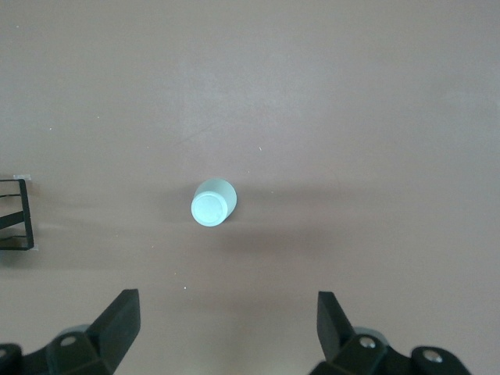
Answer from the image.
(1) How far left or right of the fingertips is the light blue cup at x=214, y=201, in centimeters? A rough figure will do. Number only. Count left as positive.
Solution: 4
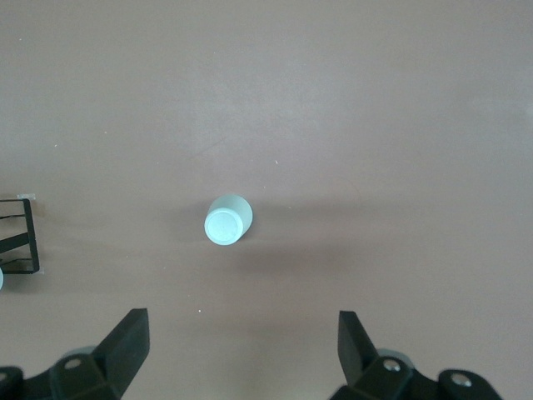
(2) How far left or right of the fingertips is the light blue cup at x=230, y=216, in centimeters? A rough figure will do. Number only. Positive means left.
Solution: 4
